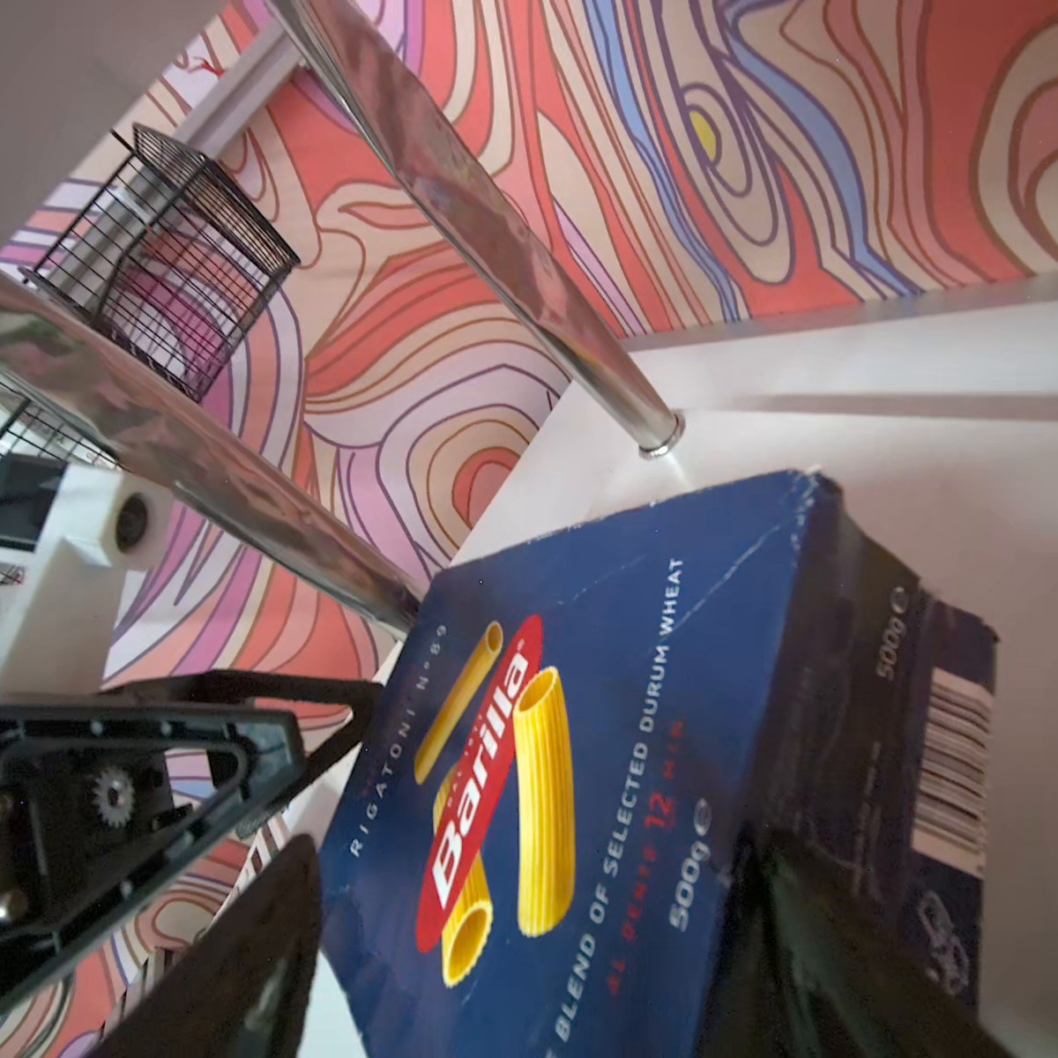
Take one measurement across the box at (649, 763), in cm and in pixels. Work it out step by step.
Physical size ≈ 18.8 cm
Edge pixels: (355, 766), (986, 761)
Apparent size = √((986 - 355)² + (766 - 761)²) = 631 px
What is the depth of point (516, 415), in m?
0.675
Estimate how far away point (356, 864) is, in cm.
18.2
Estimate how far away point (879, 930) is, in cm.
7.0
